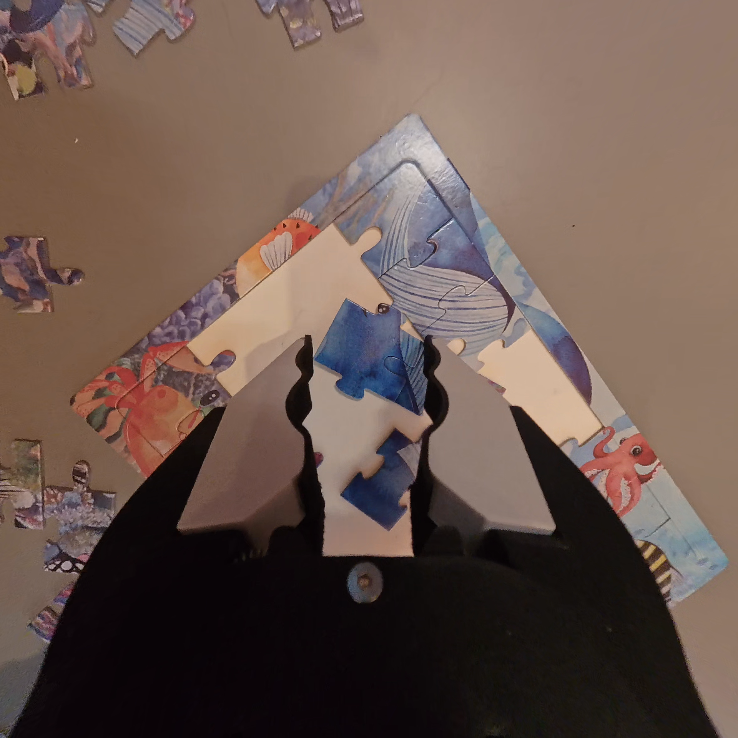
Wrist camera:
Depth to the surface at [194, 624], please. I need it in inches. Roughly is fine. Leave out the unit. 2
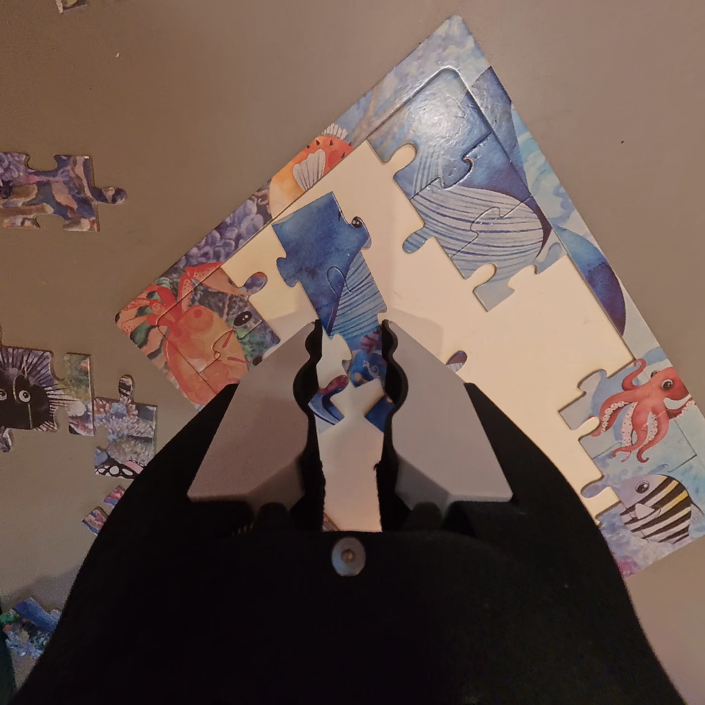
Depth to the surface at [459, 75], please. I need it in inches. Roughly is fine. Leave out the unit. 5
